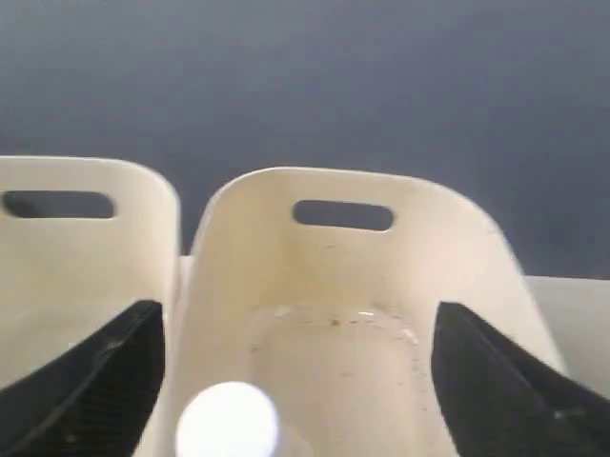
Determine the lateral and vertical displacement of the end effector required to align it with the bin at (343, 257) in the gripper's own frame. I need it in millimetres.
34 to the right, then 91 down

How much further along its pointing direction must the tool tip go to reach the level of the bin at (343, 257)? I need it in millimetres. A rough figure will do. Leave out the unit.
226

